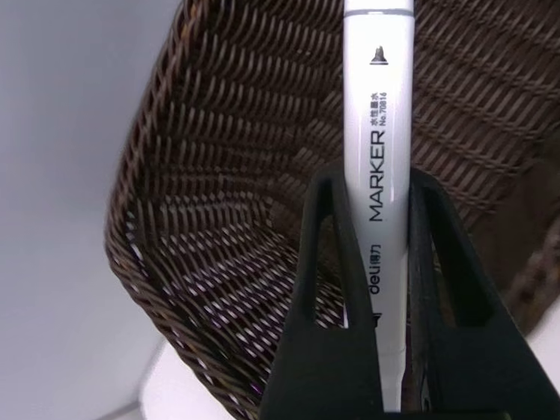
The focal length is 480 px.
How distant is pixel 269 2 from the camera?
231 mm

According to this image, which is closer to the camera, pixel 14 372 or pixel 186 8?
pixel 186 8

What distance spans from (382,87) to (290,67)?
13.7 cm

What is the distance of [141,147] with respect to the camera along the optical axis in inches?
9.65

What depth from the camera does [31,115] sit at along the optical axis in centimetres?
22.3

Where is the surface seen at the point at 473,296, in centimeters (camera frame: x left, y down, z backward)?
(-4.8, 2.1, -11.4)

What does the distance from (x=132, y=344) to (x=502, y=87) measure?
33.2cm

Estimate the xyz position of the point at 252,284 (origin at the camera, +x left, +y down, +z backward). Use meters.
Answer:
(0.014, 0.042, -0.281)

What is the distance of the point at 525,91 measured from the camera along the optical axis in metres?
0.216

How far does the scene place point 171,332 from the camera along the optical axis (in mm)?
251

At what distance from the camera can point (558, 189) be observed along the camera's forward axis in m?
0.156

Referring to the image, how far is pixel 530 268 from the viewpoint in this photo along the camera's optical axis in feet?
0.473

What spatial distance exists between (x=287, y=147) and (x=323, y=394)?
219 millimetres

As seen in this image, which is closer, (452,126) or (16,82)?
(16,82)

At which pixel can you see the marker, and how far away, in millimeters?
(378, 149), 139 millimeters

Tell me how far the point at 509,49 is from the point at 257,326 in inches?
7.45

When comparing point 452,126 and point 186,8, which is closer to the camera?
point 186,8

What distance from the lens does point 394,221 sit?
14.4cm
